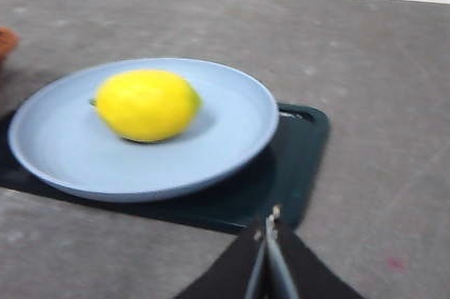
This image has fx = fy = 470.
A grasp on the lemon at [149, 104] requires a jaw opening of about 5.4 centimeters.
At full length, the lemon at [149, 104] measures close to 7.6 centimeters.
